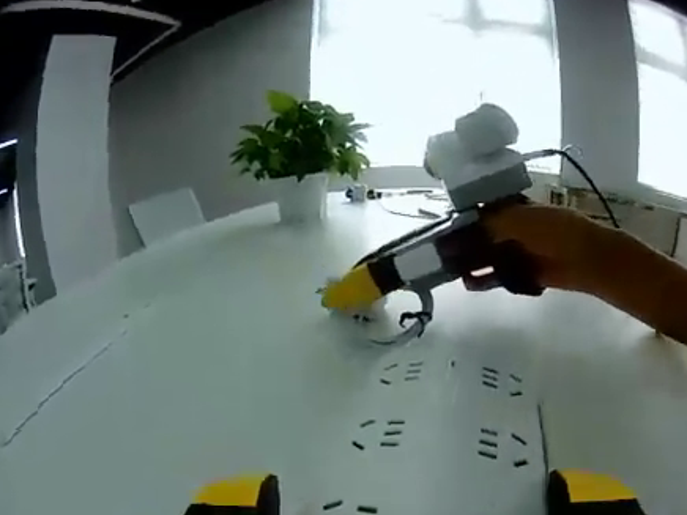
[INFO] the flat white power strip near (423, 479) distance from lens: 3.9 inches.
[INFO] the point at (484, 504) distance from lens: 3.3 inches.
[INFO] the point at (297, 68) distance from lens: 88.0 inches.
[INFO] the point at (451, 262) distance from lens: 9.1 inches.
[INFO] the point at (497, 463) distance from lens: 3.9 inches.
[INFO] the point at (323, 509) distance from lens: 3.7 inches.
